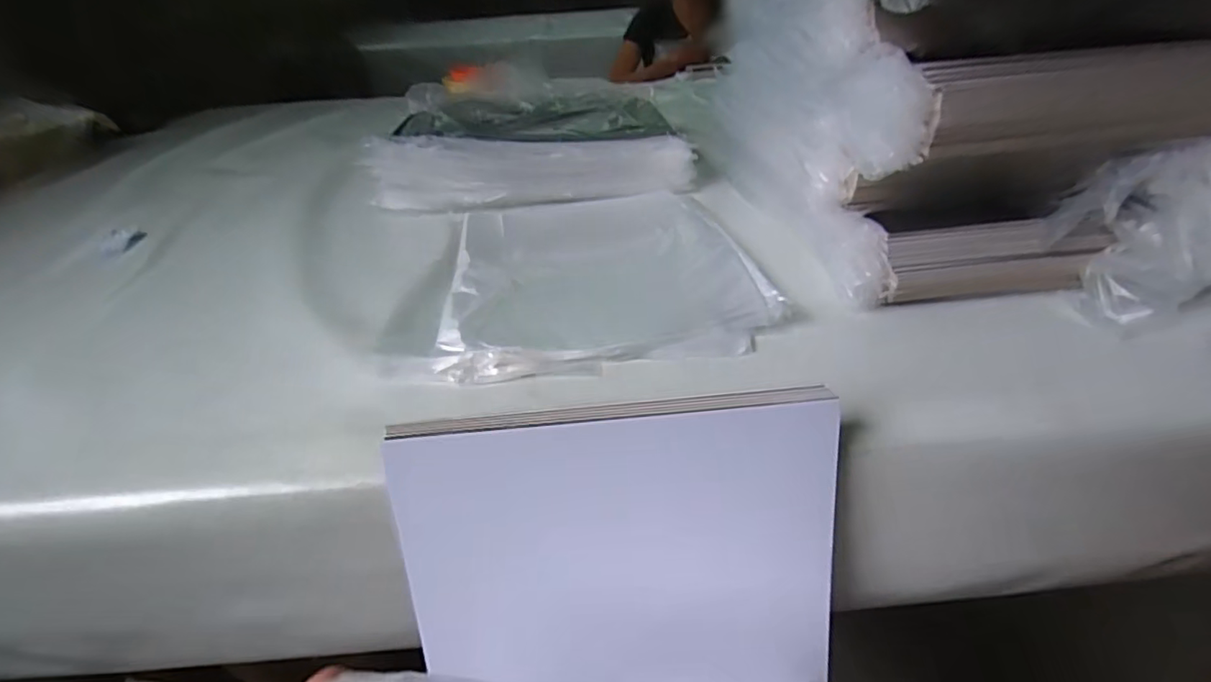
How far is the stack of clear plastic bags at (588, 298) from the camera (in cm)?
55.1
